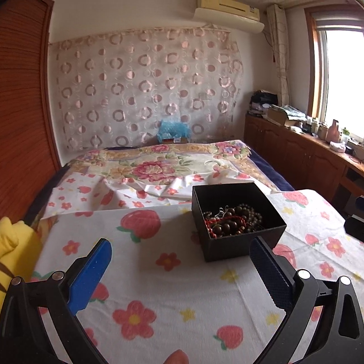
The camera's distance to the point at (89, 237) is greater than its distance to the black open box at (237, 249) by four centimetres.
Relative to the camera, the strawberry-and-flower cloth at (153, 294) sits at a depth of nineteen centimetres.
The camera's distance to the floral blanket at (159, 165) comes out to one hundred sixteen centimetres.
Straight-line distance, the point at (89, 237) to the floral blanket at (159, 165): ninety-one centimetres.
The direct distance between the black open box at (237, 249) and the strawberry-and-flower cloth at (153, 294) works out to thirteen centimetres.
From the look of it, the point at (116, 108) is one hundred seventy-six centimetres from the camera.
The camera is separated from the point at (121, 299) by eighteen centimetres.
